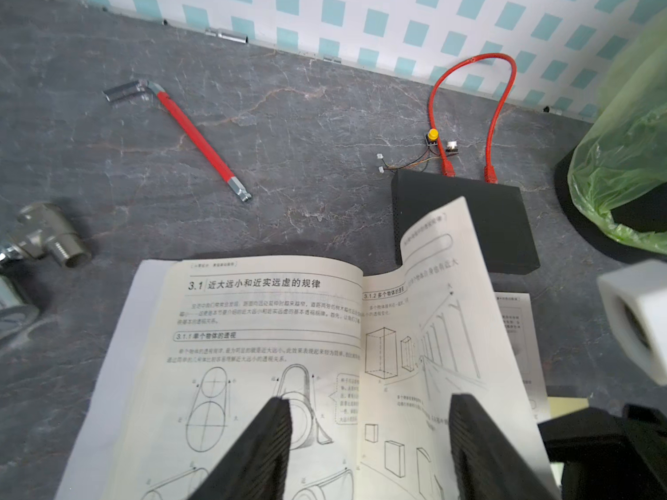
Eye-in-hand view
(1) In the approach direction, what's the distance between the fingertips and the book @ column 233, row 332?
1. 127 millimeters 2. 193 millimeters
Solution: 1
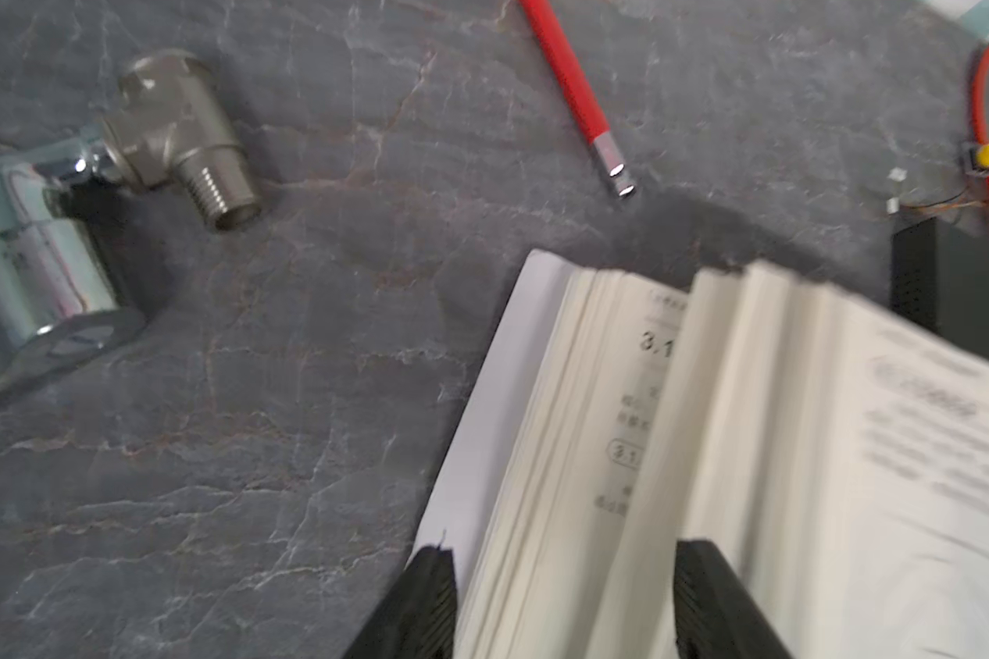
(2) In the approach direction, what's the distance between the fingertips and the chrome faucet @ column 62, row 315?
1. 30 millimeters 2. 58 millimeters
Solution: 2
